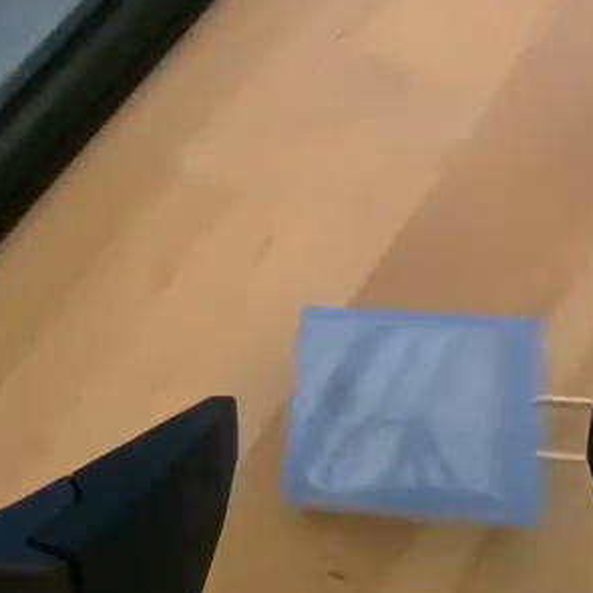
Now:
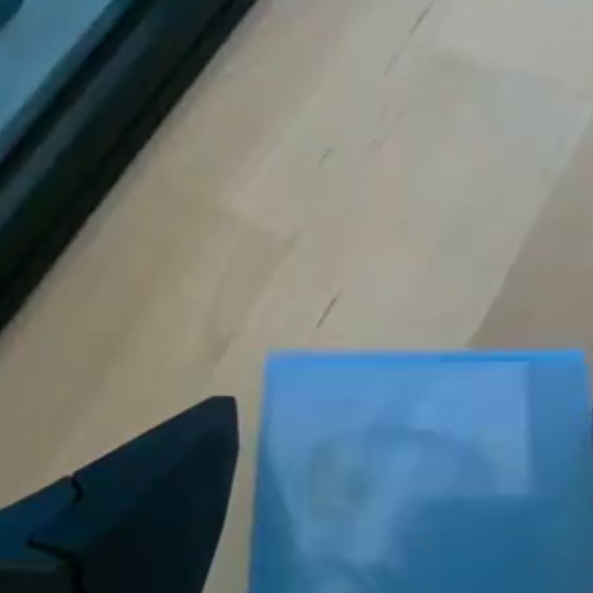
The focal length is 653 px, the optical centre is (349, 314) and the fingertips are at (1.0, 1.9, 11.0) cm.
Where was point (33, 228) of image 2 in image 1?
[19, 173]
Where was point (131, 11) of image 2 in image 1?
out of view
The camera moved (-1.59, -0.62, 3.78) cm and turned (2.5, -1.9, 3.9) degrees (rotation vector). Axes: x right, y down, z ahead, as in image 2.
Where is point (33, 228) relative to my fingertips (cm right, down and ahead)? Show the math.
In image 1: (19, 173)
Lens distortion: small
With the camera's turn undone = (19, 173) rotated by (-2.5, 1.9, -3.9) degrees = (41, 226)
Disparity in x = 41 - 33 = 8 px, too small to triangulate
Depth ≈ 15.4 cm
Right of the camera = (x - centre x) × depth / focal length = (33 - 349) × 15.4 / 653 = -7.5 cm
Down from the camera = (y - centre y) × depth / focal length = (228 - 314) × 15.4 / 653 = -2.0 cm
Offset = (right, down, depth) - fingertips = (-7.5, -2.0, 15.4) - (1.0, 1.9, 11.0) = (-8.5, -3.9, 4.4) cm
Would closing now pinch that exact spot? no
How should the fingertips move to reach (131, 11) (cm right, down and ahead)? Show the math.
In image 1: out of view, so can't triangulate
Depth ≈ 17.0 cm
Right of the camera = (x - centre x) × depth / focal length = (131 - 349) × 17.0 / 653 = -5.7 cm
Down from the camera = (y - centre y) × depth / focal length = (11 - 314) × 17.0 / 653 = -7.9 cm
Offset = (right, down, depth) - fingertips = (-5.7, -7.9, 17.0) - (1.0, 1.9, 11.0) = (-6.7, -9.8, 6.0) cm
Would closing now pinch that exact spot? no
